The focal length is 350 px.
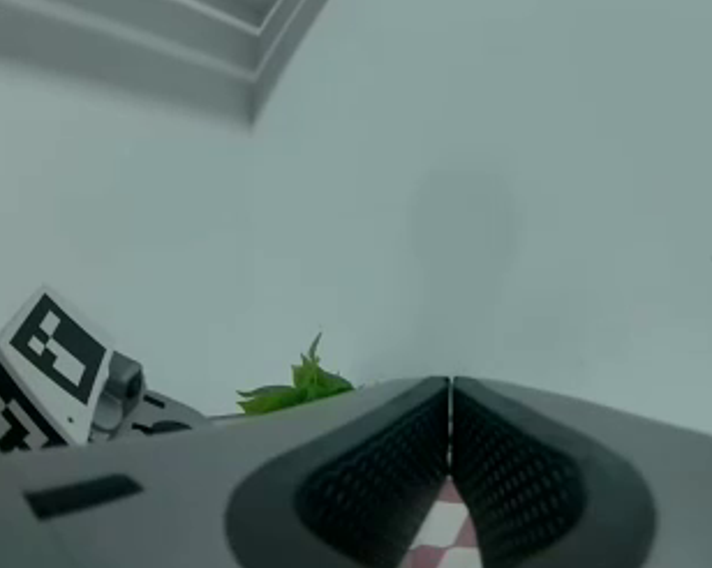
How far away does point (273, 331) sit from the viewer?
891 mm

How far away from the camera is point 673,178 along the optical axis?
0.31 metres

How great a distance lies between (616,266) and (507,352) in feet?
0.66

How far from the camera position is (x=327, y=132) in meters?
0.74

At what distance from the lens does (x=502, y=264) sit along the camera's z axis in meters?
0.49

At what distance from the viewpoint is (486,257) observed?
1.661ft

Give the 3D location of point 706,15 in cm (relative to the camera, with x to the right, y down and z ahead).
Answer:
(46.1, -34.7, 22.5)

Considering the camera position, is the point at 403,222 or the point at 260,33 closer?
the point at 403,222

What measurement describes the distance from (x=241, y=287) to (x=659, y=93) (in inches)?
37.05

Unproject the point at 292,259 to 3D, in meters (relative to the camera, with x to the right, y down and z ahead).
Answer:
(-0.147, -0.054, 0.829)

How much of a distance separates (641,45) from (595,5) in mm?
105

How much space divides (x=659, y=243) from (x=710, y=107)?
7.86 inches

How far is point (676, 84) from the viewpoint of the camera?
0.925 feet

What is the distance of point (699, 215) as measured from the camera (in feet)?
0.97

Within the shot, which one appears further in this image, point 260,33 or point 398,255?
point 260,33

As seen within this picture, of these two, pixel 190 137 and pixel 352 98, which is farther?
pixel 190 137

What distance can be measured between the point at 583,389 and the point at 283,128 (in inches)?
33.92

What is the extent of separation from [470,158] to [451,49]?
0.22 m

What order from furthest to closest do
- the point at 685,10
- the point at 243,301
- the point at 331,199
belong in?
the point at 243,301, the point at 331,199, the point at 685,10

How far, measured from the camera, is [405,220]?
606 mm

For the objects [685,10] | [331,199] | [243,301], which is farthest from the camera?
[243,301]

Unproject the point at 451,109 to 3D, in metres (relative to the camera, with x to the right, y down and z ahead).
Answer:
(0.155, -0.294, 0.526)

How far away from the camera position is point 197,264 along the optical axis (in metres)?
0.83
